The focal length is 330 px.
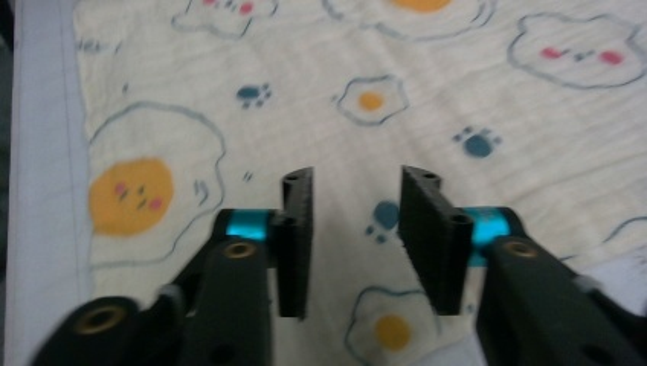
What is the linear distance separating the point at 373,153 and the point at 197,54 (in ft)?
0.362

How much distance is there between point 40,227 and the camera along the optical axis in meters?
0.132

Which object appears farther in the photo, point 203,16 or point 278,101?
point 203,16

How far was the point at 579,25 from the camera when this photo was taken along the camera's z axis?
156 mm

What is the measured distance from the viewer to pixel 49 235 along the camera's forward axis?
130mm

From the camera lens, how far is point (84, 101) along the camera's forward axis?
166 millimetres

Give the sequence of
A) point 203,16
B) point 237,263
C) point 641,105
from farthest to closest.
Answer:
point 203,16, point 641,105, point 237,263

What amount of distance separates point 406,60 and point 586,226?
0.324ft

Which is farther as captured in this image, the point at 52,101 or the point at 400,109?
the point at 52,101

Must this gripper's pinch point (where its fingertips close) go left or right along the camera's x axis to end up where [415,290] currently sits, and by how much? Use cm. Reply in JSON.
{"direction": "right", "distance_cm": 2.1}

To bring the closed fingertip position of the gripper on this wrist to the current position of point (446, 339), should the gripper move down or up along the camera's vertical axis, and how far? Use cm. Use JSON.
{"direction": "down", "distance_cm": 4.1}

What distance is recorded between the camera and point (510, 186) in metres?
0.120

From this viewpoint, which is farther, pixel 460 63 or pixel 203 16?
pixel 203 16

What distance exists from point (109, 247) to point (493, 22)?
199 millimetres

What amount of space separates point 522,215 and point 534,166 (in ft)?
0.071

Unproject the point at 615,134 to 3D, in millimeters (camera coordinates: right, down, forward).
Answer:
(112, -18, 126)

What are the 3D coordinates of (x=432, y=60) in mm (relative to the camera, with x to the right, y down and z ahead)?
(51, -57, 154)

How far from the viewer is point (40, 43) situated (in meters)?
0.193

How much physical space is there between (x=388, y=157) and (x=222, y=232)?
76 millimetres

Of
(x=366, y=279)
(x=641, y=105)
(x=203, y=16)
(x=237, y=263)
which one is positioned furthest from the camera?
(x=203, y=16)

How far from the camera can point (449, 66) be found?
0.152 metres

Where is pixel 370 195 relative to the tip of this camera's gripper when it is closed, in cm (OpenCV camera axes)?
(0.9, -0.2, 1.2)

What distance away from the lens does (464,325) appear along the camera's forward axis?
0.100 m

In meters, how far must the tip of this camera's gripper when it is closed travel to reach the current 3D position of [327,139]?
0.037

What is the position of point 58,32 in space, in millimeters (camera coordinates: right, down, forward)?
(-158, -90, 197)

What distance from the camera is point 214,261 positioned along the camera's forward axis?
0.065 metres

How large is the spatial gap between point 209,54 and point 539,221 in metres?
0.167
